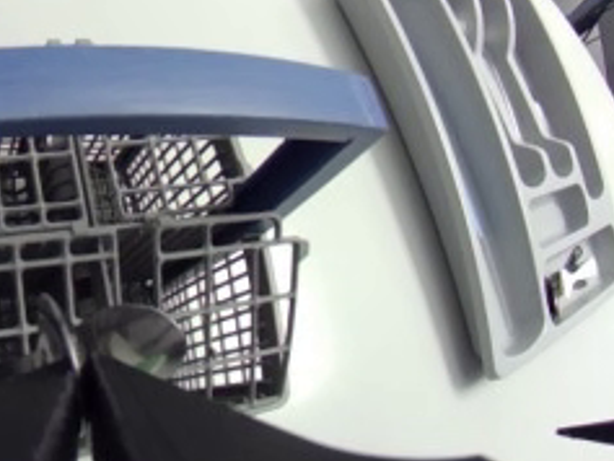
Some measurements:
Distance of the spot at 392,350 from the lens in cm?
Maybe 40 cm.
Estimate the extra distance from the camera to the spot at 579,242 compared with the spot at 312,418. [cm]
It's 17 cm deeper.
Determine whether the spot at 265,110 is positioned farther from the camera than the spot at 415,97. Write 1 for yes and 0 for no.
0
is the spot at 545,312 more distant from the lens than the spot at 34,125
Write 1 for yes and 0 for no.
1
Please estimate how far the spot at 415,97 lies from the spot at 545,312. [cm]
Somewhere around 20 cm.
